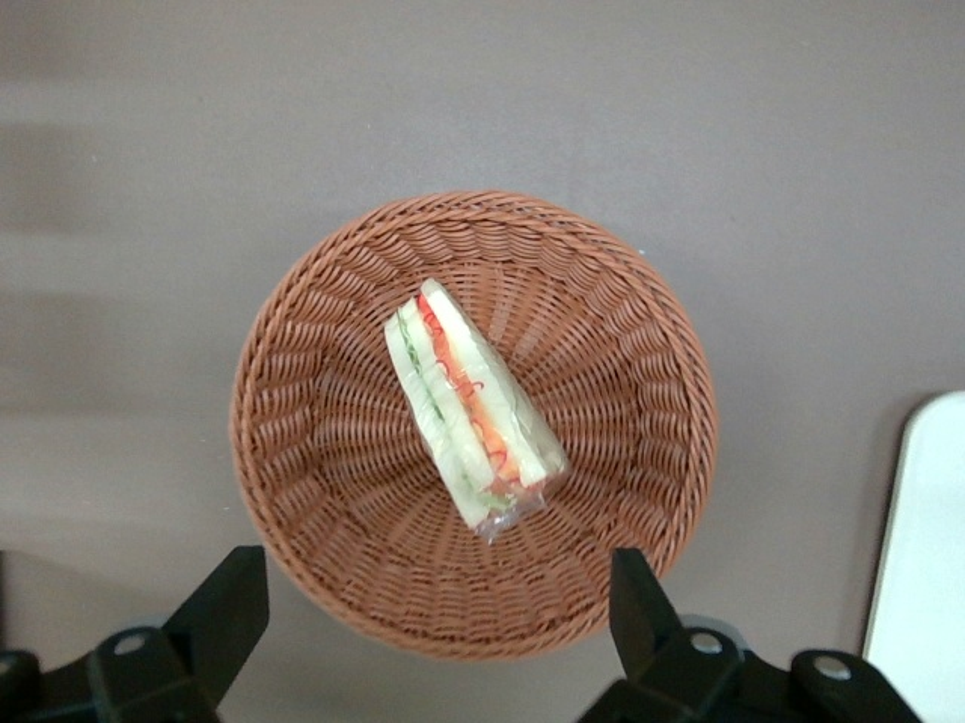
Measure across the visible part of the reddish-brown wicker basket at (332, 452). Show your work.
Actual size ≈ 29.1 cm
Opposite edges: (291, 578), (653, 271)
Size in the image = √((653 - 291)² + (578 - 271)²) = 475 px
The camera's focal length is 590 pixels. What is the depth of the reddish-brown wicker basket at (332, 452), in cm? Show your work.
Distance = focal length × actual size / size in the image = 590 × 29.1 / 475 = 36.1 cm
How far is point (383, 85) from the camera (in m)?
0.370
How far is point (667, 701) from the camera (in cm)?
8.4
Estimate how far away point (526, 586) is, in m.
0.397
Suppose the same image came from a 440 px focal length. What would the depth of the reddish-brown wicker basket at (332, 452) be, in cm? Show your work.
Distance = focal length × actual size / size in the image = 440 × 29.1 / 475 = 27.0 cm
